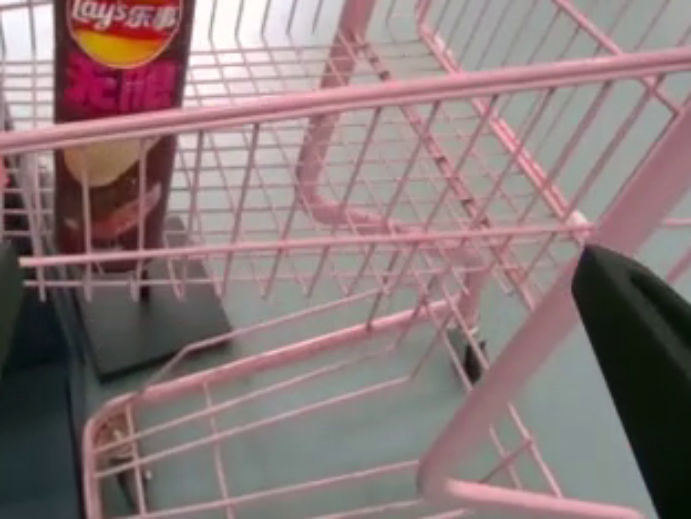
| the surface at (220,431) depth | 101.3 cm |
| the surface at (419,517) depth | 97.4 cm |
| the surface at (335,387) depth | 109.3 cm |
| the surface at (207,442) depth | 97.8 cm |
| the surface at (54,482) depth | 79.6 cm |
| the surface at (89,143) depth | 31.6 cm |
